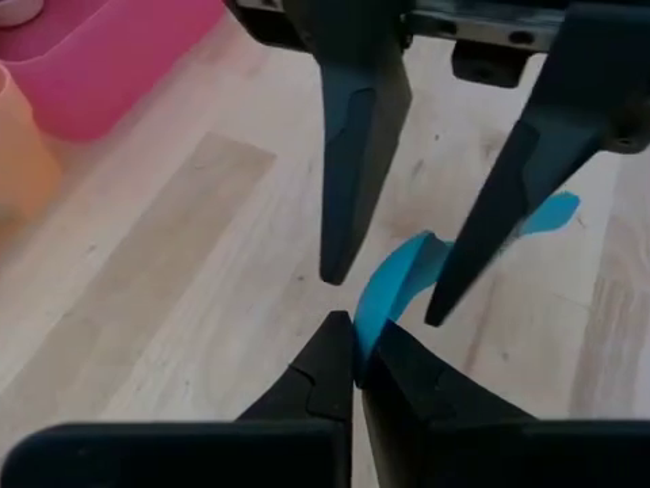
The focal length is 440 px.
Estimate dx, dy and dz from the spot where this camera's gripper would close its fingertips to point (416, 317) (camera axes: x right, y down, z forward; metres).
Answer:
(0.039, 0.016, 0.108)

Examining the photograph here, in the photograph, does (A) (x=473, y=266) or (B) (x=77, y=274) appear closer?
(A) (x=473, y=266)

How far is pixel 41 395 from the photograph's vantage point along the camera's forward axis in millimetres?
195

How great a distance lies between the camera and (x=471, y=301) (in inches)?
8.74

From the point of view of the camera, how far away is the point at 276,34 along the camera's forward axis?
0.164 m

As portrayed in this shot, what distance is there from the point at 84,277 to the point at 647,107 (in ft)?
0.782

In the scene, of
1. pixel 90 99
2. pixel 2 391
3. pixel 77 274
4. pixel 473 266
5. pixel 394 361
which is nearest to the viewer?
pixel 394 361

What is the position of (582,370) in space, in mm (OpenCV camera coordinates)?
(120, 59, 206)

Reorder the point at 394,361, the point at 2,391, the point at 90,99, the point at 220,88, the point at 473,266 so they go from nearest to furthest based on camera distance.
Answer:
1. the point at 394,361
2. the point at 473,266
3. the point at 2,391
4. the point at 90,99
5. the point at 220,88

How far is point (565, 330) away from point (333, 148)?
16.7cm

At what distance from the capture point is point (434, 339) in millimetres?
212

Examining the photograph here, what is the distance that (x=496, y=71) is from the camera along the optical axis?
5.39 inches

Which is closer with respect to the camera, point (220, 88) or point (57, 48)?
point (57, 48)

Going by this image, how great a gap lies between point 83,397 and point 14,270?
0.084m

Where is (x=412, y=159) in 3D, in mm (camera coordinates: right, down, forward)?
(52, -51, 266)

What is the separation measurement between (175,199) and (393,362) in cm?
20.4

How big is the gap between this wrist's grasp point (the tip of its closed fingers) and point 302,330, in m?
0.107

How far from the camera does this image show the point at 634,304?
223mm

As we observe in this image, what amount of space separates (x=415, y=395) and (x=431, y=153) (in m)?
0.224

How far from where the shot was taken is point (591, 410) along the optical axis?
0.198 metres

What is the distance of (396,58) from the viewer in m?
0.122

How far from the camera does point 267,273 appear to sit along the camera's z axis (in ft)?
0.746

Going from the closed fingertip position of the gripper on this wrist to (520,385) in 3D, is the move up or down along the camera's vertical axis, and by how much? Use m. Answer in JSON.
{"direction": "down", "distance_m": 0.045}

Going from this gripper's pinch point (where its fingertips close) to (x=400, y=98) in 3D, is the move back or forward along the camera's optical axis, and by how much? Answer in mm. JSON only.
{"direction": "forward", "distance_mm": 24}

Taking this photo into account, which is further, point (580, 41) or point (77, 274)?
point (77, 274)

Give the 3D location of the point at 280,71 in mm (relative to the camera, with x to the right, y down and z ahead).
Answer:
(-31, -119, 301)

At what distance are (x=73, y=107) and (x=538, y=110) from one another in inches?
9.43
